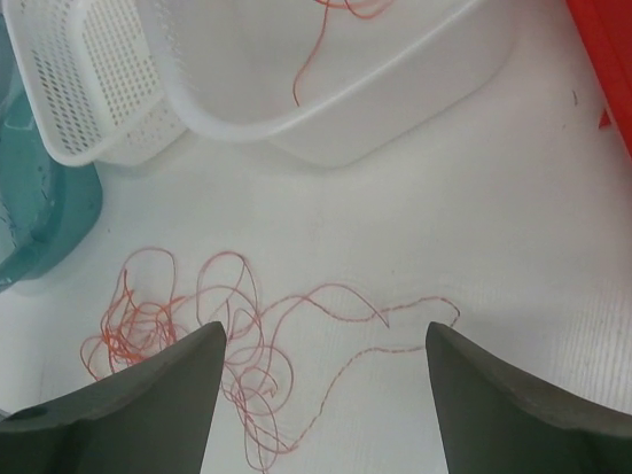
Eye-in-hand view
To avoid the white basket at (x=384, y=74), does the gripper go right or left?
a) right
b) left
b)
Assess: does a 0.1 m forward motion of the gripper leave the fingertips short of the white basket at (x=384, y=74)?
a) No
b) Yes
b)
